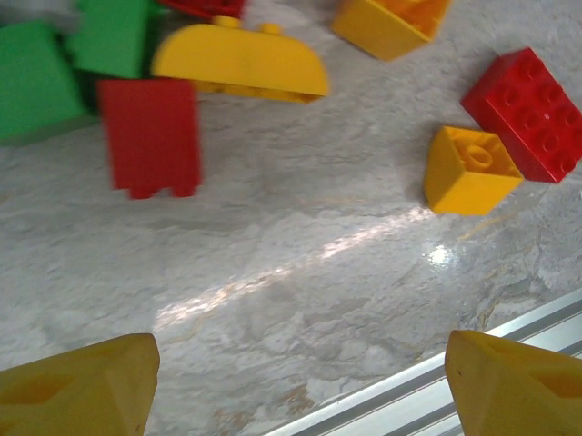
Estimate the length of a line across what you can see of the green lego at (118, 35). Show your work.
Physical size ≈ 2.6 cm
Edge pixels: (79, 30), (155, 41)
Size in pixels = √((155 − 79)² + (41 − 30)²) = 77 px
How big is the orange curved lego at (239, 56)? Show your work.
Physical size ≈ 5.9 cm
Edge pixels: (159, 47), (323, 66)
Size in pixels = √((323 − 159)² + (66 − 47)²) = 165 px
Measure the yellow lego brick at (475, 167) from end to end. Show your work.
Physical size ≈ 4.2 cm
Edge pixels: (468, 214), (481, 131)
Size in pixels = √((481 − 468)² + (214 − 131)²) = 84 px
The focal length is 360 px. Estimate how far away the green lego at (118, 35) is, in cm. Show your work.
Distance from the camera = focal length × physical size ÷ size in pixels = 360 × 2.6 ÷ 77 = 12.2 cm
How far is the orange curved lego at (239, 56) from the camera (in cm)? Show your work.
Distance from the camera = focal length × physical size ÷ size in pixels = 360 × 5.9 ÷ 165 = 12.9 cm
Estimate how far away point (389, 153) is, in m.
0.18
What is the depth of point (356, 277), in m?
0.19
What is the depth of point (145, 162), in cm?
13.0
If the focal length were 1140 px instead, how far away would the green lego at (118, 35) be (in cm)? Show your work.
Distance from the camera = focal length × physical size ÷ size in pixels = 1140 × 2.6 ÷ 77 = 38.5 cm
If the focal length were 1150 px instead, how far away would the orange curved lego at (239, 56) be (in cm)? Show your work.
Distance from the camera = focal length × physical size ÷ size in pixels = 1150 × 5.9 ÷ 165 = 41.1 cm
